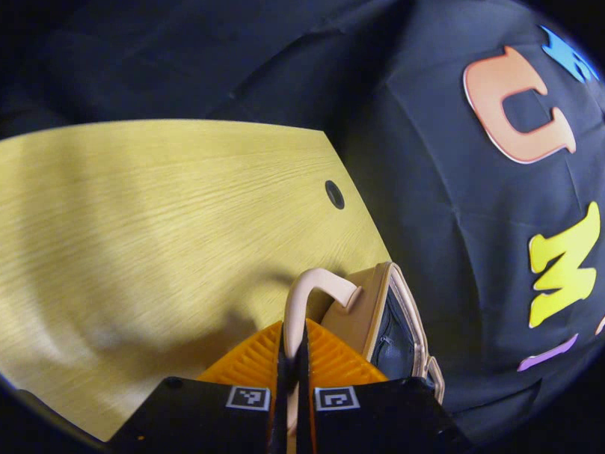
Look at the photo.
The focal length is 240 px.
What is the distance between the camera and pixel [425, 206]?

Roughly 42.8 centimetres from the viewpoint.

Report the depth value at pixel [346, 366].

That's 8.8 centimetres.

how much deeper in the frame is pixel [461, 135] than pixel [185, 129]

Roughly 19.9 centimetres farther from the camera.

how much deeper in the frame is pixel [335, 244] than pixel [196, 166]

Depth difference is 14.3 centimetres.

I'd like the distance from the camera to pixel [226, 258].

The camera is 14.6 centimetres from pixel [226, 258].

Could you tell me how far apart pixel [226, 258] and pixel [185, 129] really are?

Approximately 11.1 centimetres.

